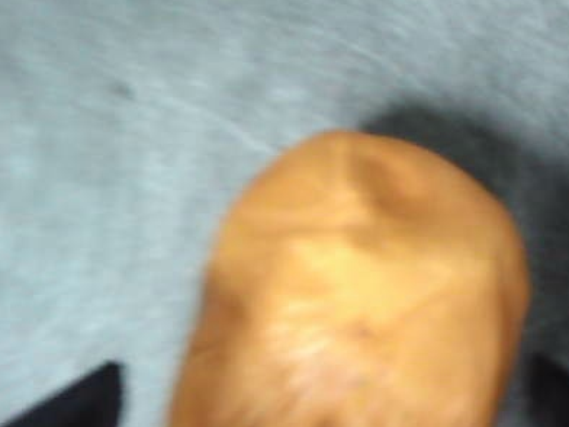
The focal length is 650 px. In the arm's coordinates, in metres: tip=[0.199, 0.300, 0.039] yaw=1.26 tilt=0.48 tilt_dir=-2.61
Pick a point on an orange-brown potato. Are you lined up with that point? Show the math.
Orange-brown potato: pixel (349, 356)
Where the gripper would land: (329, 380)
Gap right in the image ≈ 0.014 m
Gap up in the image ≈ 0.014 m
Image right, in the arm's axes = (cos(yaw), sin(yaw)) = (cos(1.26), sin(1.26)) = (0.306, 0.952)
Image up, in the arm's axes = (-sin(yaw), cos(yaw)) = (-0.952, 0.306)
Move = gap right * image right + gap up * image up = 0.014 * (0.306, 0.952) + 0.014 * (-0.952, 0.306) = (-0.009, 0.018) m
Target = tip + move = (0.199, 0.300) + (-0.009, 0.018) = (0.190, 0.318) m
Length of the move = sqrt((-0.009)^2 + 0.018^2) = 0.02012 m
Lined up (within 0.02 m)? 0.02012 >= 0.02, so no
